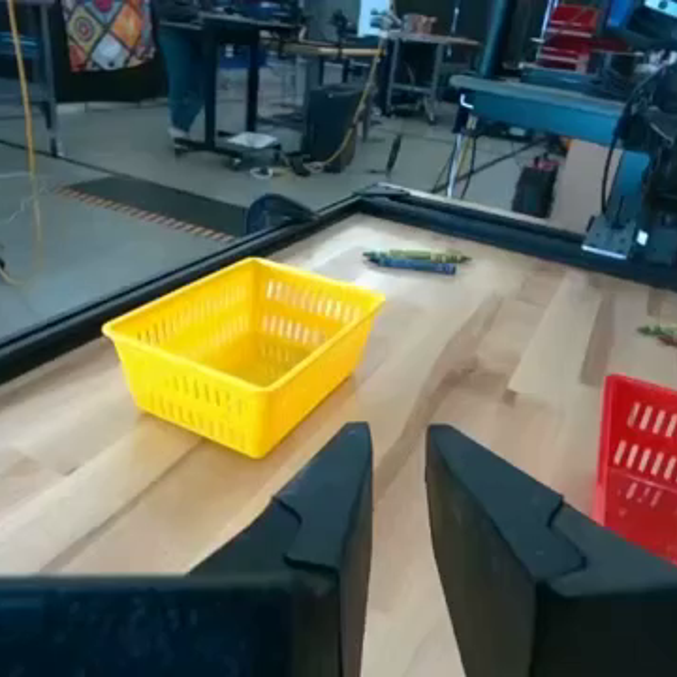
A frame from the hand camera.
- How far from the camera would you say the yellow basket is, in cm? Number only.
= 44.2
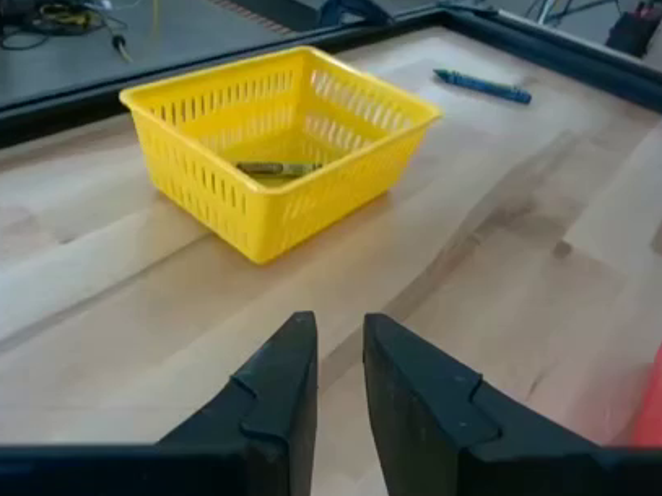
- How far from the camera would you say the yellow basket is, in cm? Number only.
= 36.2
